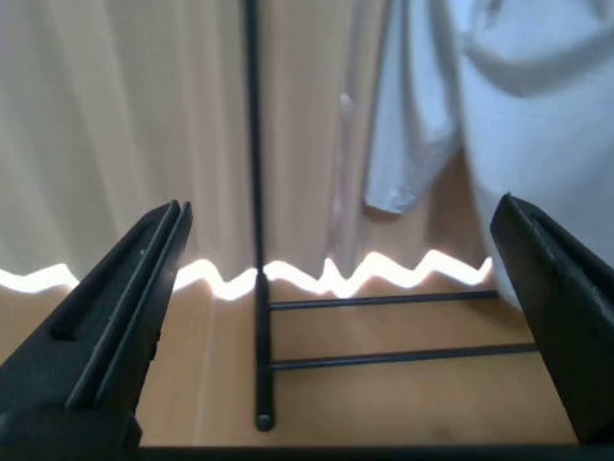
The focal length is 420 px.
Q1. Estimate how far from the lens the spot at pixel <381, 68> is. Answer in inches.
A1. 29.7

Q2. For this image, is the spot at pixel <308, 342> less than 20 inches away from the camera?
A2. No

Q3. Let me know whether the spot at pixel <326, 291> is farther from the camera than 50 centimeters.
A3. Yes

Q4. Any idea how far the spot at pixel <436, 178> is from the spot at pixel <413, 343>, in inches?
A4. 14.6

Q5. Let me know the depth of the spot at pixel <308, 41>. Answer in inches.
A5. 29.0

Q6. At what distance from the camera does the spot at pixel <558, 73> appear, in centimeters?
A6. 53.5

